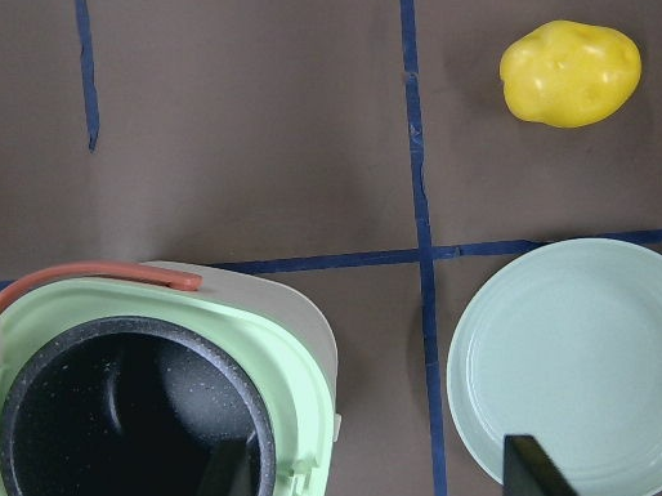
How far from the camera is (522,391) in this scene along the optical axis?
44.3 cm

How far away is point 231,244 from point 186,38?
0.159m

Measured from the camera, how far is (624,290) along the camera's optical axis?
433 mm

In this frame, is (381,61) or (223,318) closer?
(223,318)

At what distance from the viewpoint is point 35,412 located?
0.295 meters

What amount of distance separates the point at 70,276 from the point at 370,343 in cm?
22.7

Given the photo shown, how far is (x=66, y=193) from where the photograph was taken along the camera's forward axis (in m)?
0.465

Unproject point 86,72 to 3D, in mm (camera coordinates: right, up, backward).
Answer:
(-186, 134, -457)

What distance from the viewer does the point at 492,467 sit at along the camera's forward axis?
1.437 feet

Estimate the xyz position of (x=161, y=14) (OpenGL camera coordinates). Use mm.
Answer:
(-127, 175, -450)

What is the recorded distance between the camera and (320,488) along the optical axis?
0.963 ft

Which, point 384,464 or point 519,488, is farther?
point 384,464

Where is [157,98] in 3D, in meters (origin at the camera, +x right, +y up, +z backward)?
(-0.132, 0.114, -0.455)

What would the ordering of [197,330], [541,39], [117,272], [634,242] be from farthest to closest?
[634,242] > [541,39] > [117,272] > [197,330]

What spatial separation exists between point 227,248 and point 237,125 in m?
0.093

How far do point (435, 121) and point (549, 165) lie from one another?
89 millimetres

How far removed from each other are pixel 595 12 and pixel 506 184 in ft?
0.450

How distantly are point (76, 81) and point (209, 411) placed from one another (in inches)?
10.60

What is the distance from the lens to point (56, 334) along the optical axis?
288 mm

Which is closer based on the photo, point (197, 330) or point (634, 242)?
point (197, 330)

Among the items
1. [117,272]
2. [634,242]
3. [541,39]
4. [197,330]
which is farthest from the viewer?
[634,242]

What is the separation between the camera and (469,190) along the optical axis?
1.462 ft

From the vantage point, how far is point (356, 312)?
458 millimetres
